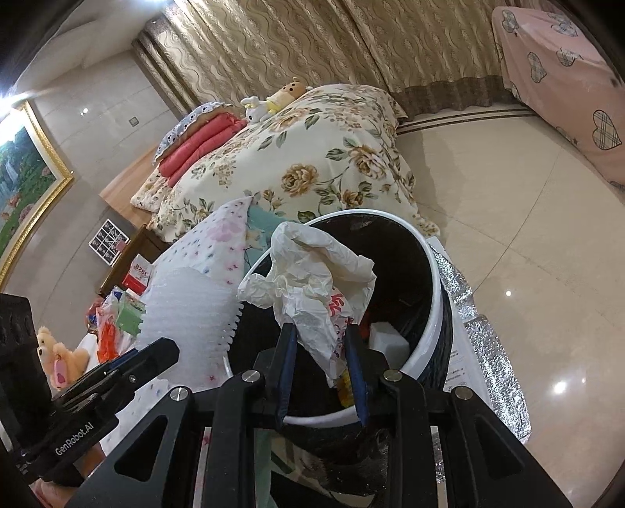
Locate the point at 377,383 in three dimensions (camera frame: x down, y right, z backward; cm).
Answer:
(4.1, 2.1, -7.7)

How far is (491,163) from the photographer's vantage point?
0.811m

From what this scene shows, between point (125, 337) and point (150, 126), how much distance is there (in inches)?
88.71

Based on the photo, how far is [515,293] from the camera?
18.66 inches

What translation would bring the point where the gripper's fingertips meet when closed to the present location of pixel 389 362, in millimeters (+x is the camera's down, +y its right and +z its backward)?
(56, 69, -87)

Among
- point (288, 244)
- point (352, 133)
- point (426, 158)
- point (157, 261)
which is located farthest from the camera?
point (426, 158)

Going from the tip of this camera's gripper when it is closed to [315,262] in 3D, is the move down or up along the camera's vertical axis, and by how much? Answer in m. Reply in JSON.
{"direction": "up", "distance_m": 0.039}

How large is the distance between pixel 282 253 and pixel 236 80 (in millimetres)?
2161

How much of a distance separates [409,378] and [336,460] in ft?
0.427

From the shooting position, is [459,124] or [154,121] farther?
[154,121]

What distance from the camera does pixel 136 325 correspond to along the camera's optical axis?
268 mm

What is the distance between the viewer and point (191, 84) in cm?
149.1

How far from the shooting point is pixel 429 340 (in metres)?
0.125

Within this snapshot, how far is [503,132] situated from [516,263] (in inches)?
39.25

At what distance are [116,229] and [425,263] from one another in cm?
181.3

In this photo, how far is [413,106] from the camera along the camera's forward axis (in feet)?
4.552

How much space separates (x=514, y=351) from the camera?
1.292ft

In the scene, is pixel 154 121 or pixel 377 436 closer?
pixel 377 436

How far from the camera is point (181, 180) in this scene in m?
1.122

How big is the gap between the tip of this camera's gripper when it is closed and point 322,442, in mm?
87

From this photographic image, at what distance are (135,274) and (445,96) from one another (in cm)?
201.3

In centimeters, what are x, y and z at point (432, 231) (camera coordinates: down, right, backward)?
(-11.9, 37.1, -71.2)

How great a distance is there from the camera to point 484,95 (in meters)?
1.087

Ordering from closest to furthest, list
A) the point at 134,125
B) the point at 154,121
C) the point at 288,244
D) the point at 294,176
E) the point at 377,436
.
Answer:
the point at 288,244, the point at 377,436, the point at 294,176, the point at 134,125, the point at 154,121

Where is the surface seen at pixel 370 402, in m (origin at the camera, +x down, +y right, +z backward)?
(0.043, 0.017, -0.067)

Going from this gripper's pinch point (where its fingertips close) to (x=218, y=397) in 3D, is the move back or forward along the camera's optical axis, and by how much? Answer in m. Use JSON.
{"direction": "back", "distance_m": 0.065}

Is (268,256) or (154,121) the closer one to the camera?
(268,256)
